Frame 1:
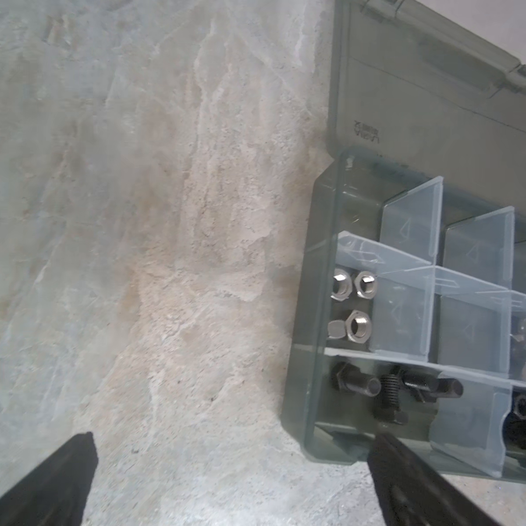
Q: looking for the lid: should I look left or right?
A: right
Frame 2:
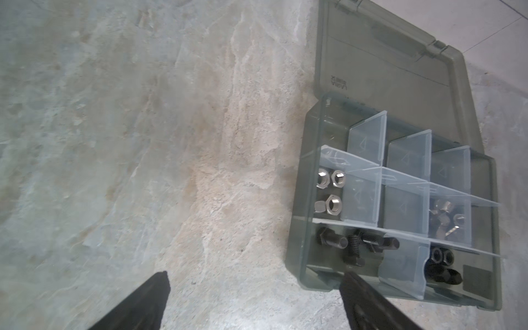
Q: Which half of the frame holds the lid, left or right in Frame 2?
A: right
